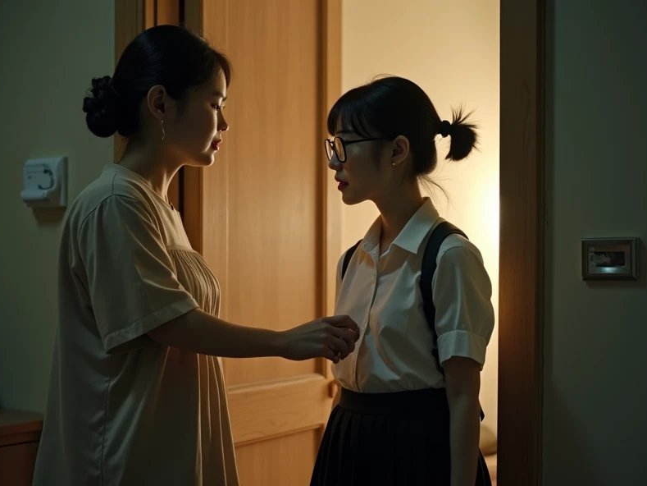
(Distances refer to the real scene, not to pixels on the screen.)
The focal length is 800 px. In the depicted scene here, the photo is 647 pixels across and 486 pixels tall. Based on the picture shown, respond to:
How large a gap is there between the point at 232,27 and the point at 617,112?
1052mm

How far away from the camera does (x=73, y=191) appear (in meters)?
2.11

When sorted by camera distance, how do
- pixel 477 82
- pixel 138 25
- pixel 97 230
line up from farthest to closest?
pixel 477 82
pixel 138 25
pixel 97 230

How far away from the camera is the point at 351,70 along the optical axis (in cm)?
280

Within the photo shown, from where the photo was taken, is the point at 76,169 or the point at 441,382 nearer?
the point at 441,382

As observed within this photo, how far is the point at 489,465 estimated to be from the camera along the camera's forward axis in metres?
3.49

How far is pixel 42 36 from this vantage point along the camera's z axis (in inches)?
86.4

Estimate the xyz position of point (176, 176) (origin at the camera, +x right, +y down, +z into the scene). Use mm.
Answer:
(-384, -175, 2090)

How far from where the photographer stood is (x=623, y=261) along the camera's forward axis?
58.2 inches

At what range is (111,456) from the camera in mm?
1416

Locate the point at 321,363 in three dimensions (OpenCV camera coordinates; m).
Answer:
(-0.01, 0.36, 2.38)

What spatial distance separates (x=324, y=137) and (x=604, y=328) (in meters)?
1.17

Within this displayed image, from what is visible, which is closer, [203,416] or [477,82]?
[203,416]

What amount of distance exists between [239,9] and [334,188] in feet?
1.98

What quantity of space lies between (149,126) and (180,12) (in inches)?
26.6

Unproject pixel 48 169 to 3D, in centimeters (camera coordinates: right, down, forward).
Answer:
(-74, -20, 213)

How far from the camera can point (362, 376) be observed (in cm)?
156

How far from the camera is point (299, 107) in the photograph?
2.35 m

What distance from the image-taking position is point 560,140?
1556 millimetres

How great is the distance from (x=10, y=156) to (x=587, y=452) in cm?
169

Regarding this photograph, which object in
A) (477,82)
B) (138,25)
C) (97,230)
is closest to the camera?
(97,230)

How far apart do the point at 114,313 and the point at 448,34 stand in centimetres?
252

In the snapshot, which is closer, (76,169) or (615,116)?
(615,116)
